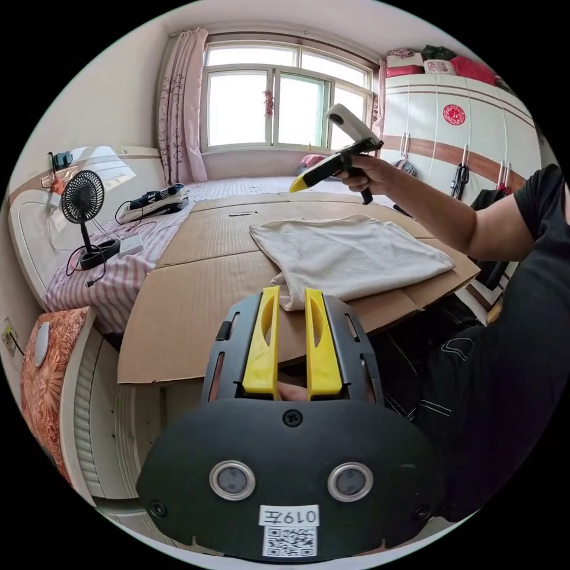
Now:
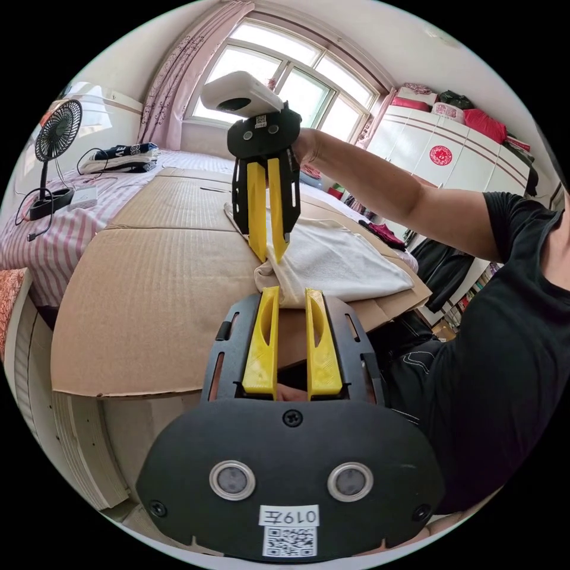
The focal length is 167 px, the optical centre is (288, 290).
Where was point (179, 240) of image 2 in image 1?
[212, 267]
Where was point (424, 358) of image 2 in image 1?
[461, 345]
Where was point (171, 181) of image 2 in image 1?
[203, 216]
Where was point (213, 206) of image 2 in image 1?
[240, 231]
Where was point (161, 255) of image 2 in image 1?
[200, 282]
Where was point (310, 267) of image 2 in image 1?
[327, 268]
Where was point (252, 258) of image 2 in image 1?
[273, 272]
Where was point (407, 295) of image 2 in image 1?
[445, 278]
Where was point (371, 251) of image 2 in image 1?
[403, 237]
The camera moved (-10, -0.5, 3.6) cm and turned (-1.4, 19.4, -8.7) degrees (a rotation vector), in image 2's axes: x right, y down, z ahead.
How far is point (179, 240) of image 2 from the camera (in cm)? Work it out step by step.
In image 1: (212, 267)
Lens distortion: too large to triangulate
Depth ≈ 33.1 cm
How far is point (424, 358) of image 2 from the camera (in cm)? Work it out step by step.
In image 1: (461, 345)
Lens distortion: too large to triangulate
Depth ≈ 37.6 cm
